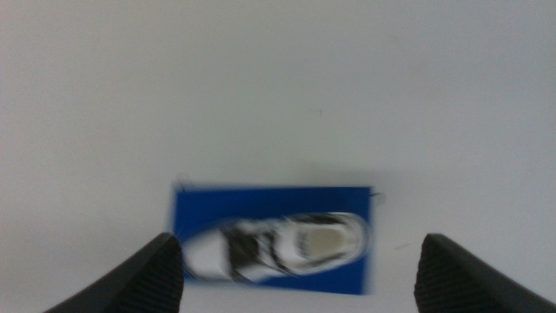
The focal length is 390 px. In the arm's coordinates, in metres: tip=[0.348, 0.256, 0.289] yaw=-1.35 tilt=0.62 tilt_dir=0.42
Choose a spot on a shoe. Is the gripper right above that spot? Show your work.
Shoe: pixel (278, 248)
Going straight down, the gripper lands at: (321, 258)
Error right in the image ≈ -0.034 m
Error up in the image ≈ 0.009 m
Image right, in the arm's axes = (cos(yaw), sin(yaw)) = (cos(-1.35), sin(-1.35)) = (0.219, -0.976)
Image up, in the arm's axes = (-sin(yaw), cos(yaw)) = (0.976, 0.219)
Move = error right * image right + error up * image up = -0.034 * (0.219, -0.976) + 0.009 * (0.976, 0.219) = (0.001, 0.035) m
Target = tip + move = (0.348, 0.256) + (0.001, 0.035) = (0.349, 0.291) m
Length of the move = sqrt(0.001^2 + 0.035^2) = 0.035 m
Lined up (within 0.02 m)? 0.035 >= 0.02, so no
